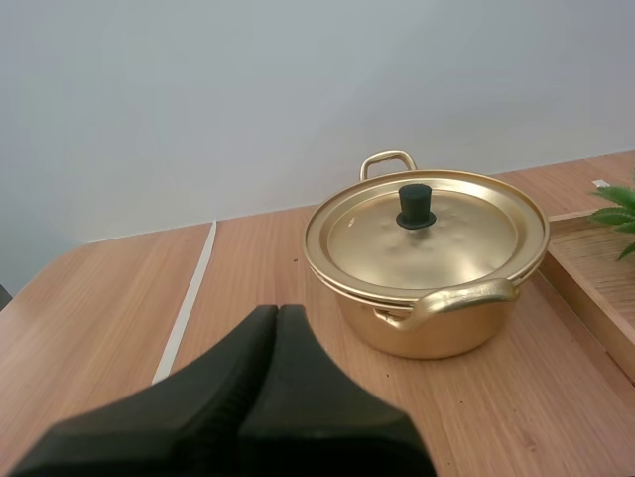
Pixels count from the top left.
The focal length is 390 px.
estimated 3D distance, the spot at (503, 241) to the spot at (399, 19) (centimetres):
27.1
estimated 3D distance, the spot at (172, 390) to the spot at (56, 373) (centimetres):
33.0
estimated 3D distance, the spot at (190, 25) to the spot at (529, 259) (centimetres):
38.0
